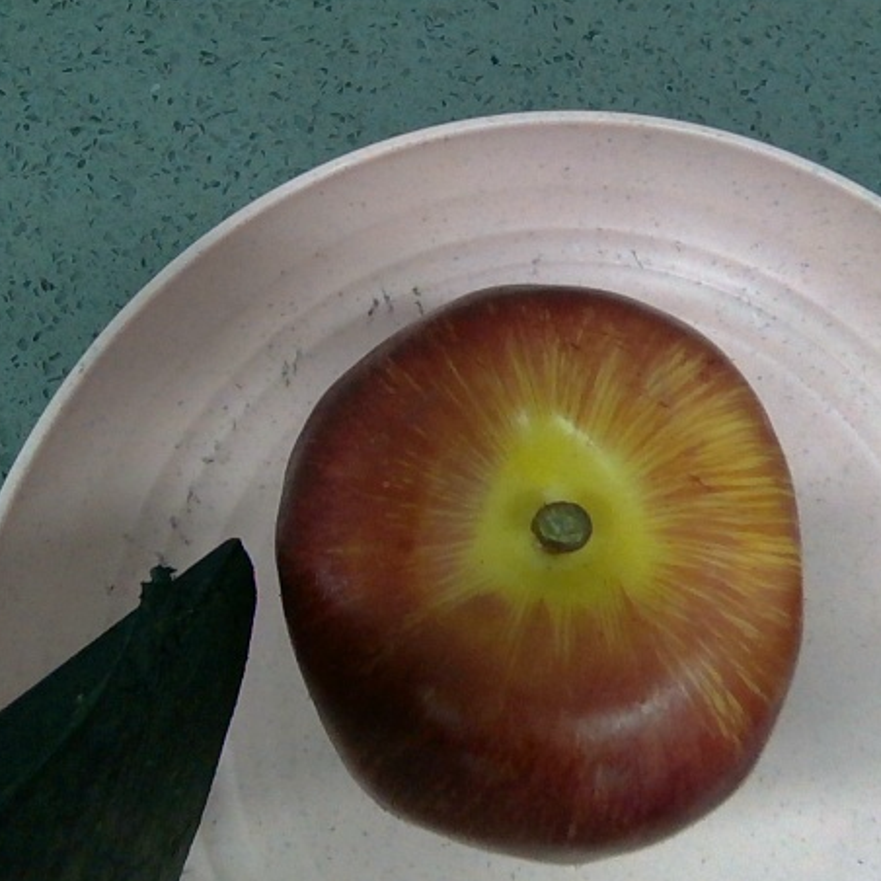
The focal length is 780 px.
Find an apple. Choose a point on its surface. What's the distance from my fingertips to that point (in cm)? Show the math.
Where the fingertips would meet: at (576, 567), depth ~ 10.2 cm
Apple: at (540, 556), depth ~ 9.0 cm
Forward = object depth - fingertip depth = 9.0 - 10.2 = -1.2 cm
Right of the fingertips ~ -0.5 cm
Down from the fingertips ~ -0.3 cm
Total distance = sqrt(forward**2 + right**2 + down**2) = sqrt((-1.2)**2 + (-0.5)**2 + (-0.3)**2) = 1.3 cm
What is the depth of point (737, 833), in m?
0.153
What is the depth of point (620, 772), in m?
0.086
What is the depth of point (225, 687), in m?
0.090
